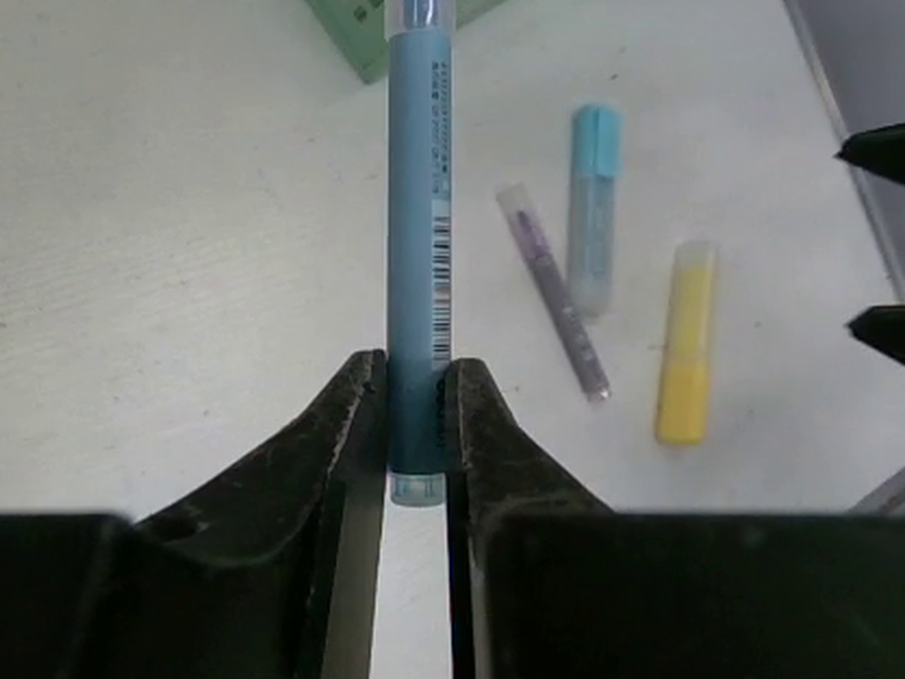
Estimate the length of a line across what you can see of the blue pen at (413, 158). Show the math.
Actual size: about 1.1 cm
Edge pixels: (389, 158), (450, 158)
Size in pixels = 450 - 389 = 61 px
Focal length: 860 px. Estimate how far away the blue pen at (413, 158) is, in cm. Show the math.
Depth = focal length * actual size / size in pixels = 860 * 1.1 / 61 = 15.5 cm
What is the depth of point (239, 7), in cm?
38.8
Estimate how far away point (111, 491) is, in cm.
31.9
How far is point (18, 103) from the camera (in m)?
0.331
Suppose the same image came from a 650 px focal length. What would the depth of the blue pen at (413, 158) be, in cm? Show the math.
Depth = focal length * actual size / size in pixels = 650 * 1.1 / 61 = 11.7 cm
